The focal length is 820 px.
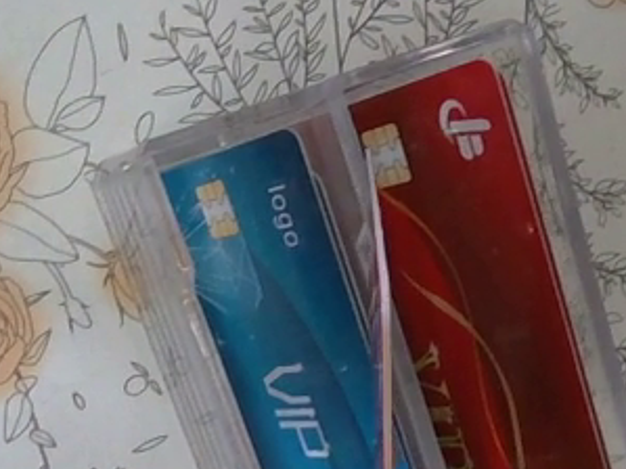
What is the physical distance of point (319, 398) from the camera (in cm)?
15.1

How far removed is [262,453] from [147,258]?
5.7cm

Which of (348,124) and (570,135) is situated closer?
(348,124)

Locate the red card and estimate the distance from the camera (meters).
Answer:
(490,317), 0.144 meters

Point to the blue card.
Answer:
[281, 359]

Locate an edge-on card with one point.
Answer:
[384, 380]

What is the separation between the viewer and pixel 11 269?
0.619 feet

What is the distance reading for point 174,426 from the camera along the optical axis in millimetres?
194

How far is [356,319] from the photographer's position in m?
0.148

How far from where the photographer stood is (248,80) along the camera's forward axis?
18.9 centimetres

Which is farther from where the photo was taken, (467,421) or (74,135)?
(74,135)

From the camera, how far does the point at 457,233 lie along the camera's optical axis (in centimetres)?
14.4

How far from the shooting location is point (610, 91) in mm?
194

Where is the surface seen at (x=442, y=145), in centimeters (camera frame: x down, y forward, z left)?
(-1.5, 14.2, -2.3)

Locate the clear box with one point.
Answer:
[313, 107]

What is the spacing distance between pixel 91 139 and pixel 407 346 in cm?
8.6

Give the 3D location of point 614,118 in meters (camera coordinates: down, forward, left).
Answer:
(-0.028, 0.195, -0.073)

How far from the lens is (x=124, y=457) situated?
19.3cm

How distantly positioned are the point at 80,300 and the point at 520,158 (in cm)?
10.7
